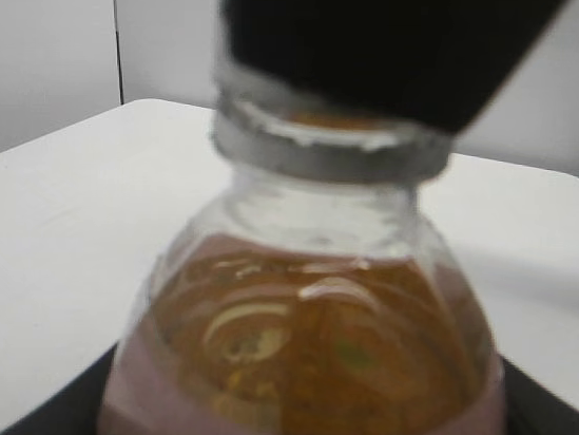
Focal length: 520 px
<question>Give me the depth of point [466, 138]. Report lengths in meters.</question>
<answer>~0.552 meters</answer>
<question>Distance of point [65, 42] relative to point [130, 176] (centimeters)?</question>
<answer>~23.3 centimeters</answer>
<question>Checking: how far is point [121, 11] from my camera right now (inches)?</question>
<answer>~24.7 inches</answer>
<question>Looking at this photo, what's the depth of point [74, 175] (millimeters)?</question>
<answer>~457 millimeters</answer>
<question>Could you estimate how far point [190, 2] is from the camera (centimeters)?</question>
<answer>~59.2 centimeters</answer>
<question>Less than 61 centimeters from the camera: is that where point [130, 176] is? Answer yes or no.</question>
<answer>yes</answer>
